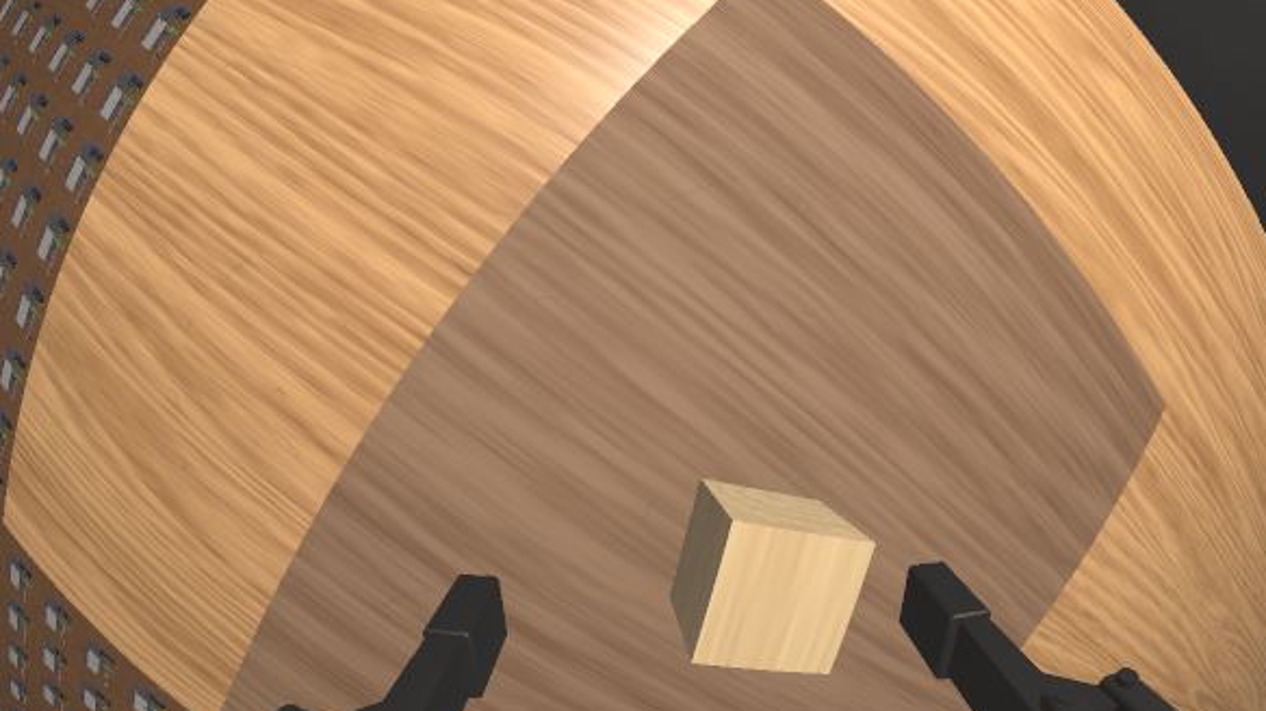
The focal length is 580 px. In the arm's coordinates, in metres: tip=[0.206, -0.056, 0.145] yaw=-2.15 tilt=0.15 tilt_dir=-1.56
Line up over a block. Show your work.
Block: at (766, 579)
Spot straight below the gripper: (667, 516)
Offset right in the image ~ 0.021 m
Offset up in the image ~ -0.005 m
Image right, in the arm's axes = (cos(yaw), sin(yaw)) = (cos(-2.15), sin(-2.15)) = (-0.547, -0.837)
Image up, in the arm's axes = (-sin(yaw), cos(yaw)) = (0.837, -0.547)
Move = offset right * image right + offset up * image up = 0.021 * (-0.547, -0.837) + (-0.005) * (0.837, -0.547) = (-0.016, -0.015) m
Goal = tip + move = (0.206, -0.056) + (-0.016, -0.015) = (0.190, -0.071) m
Length of the move = sqrt((-0.016)**2 + (-0.015)**2) = 0.022 m
Lined up before moving (within 0.02 m)? 0.022 >= 0.02, so no
